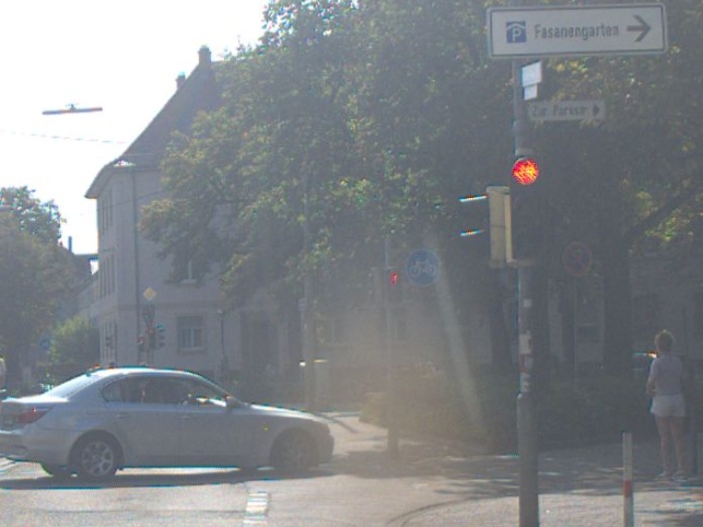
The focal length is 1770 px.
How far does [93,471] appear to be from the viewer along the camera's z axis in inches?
917

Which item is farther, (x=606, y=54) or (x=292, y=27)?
(x=292, y=27)

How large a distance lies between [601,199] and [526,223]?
9.19 ft

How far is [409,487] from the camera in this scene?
2213cm

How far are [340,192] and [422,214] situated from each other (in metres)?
2.98

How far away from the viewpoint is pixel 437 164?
33.7m

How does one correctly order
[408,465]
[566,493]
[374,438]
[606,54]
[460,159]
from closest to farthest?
1. [606,54]
2. [566,493]
3. [408,465]
4. [460,159]
5. [374,438]

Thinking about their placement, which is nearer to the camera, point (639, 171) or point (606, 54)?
point (606, 54)

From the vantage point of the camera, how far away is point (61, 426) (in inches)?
912

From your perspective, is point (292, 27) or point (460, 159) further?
point (292, 27)

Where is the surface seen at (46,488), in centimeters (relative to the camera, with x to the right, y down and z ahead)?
(-396, 278, 2264)

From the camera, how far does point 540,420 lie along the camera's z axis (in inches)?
1253

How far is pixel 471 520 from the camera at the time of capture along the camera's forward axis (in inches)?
684

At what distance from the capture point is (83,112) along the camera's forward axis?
48.7 meters

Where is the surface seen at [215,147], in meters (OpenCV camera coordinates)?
(-5.58, -4.56, 72.63)

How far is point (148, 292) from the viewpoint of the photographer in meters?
69.0

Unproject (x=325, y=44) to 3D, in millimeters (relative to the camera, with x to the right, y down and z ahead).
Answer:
(-531, -4022, 34318)

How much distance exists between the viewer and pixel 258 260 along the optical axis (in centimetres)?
6481

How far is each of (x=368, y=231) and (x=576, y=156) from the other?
15.0 feet

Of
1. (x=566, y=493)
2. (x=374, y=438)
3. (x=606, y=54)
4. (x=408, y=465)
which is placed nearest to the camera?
(x=606, y=54)

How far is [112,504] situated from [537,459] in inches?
355

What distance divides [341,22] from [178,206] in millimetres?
42994

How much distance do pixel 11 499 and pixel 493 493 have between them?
226 inches
